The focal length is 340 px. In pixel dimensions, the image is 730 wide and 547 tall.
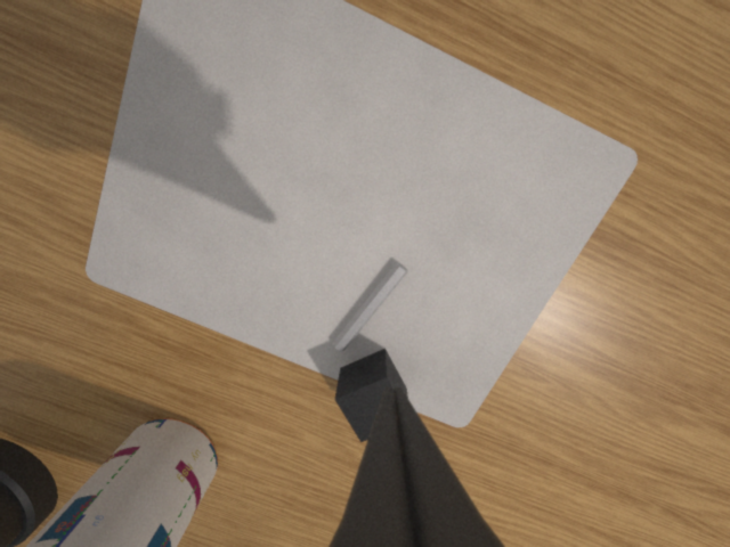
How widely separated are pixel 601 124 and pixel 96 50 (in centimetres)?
27.1

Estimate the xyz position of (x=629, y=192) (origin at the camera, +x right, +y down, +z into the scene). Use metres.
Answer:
(0.149, -0.046, 0.191)

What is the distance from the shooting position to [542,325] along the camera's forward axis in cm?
21.5

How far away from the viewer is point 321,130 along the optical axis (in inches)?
7.26

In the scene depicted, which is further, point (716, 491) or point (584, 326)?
point (716, 491)

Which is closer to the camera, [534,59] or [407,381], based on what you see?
[534,59]

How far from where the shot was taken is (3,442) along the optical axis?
250 mm

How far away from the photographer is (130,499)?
0.182 m

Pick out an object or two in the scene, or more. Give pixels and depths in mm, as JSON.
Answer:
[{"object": "cube", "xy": [365, 390], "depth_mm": 191}, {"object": "can", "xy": [138, 491], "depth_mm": 187}]

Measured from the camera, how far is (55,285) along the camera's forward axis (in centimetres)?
21.6

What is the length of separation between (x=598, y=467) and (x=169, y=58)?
1.238 ft

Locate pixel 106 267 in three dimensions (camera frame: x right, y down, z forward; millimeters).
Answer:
(-160, -4, 210)

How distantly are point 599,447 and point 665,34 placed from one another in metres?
0.254

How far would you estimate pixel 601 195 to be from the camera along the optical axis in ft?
0.623

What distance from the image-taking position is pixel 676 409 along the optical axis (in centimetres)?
22.9

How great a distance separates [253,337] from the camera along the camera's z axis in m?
0.221

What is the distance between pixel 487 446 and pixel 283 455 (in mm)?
149
